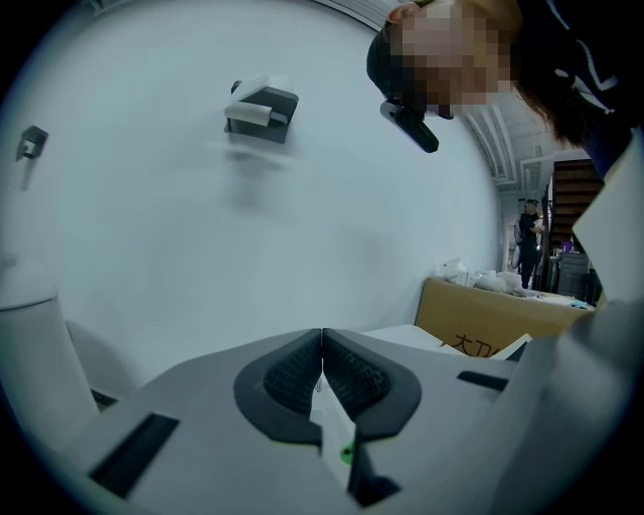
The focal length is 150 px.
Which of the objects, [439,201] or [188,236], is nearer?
[188,236]

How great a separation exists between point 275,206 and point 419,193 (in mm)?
630

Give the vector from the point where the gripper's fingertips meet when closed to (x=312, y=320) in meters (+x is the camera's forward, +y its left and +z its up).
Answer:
(0.353, 0.038, -0.153)

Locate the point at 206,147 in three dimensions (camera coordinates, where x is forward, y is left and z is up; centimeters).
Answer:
(30.1, 31.3, 29.6)

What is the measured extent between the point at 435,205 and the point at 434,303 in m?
0.492

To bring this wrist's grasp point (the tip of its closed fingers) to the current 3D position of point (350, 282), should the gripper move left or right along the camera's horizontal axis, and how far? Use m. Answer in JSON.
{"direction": "right", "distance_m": 0.089}

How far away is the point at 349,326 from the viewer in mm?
521

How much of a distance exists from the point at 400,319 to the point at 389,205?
51.3 centimetres

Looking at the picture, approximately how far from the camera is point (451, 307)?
1.726 ft

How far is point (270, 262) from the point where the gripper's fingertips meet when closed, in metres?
0.328

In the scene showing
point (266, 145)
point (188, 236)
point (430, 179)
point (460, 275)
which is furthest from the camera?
point (430, 179)

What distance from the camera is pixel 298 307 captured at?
44.2cm

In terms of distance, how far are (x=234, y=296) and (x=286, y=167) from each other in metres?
0.386

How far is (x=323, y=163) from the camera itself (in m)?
0.428

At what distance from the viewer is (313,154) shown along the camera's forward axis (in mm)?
414

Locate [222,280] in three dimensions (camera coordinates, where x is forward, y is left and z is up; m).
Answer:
(0.356, 0.260, -0.064)

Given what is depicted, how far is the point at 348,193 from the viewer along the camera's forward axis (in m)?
0.469

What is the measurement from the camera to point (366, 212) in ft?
1.645

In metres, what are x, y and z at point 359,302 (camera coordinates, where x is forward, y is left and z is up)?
(0.527, -0.136, -0.168)

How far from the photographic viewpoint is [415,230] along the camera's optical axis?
0.607 meters

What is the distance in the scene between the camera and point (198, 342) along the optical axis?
1.088 feet

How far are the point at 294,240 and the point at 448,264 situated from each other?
30.96 inches

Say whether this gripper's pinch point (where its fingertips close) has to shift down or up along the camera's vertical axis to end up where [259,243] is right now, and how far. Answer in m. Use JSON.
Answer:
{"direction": "up", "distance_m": 0.085}

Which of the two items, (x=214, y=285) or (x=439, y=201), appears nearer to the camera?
(x=214, y=285)

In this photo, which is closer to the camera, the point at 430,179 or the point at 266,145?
the point at 266,145

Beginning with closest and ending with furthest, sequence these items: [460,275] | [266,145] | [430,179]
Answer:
[266,145], [460,275], [430,179]

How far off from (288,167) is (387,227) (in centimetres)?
40.4
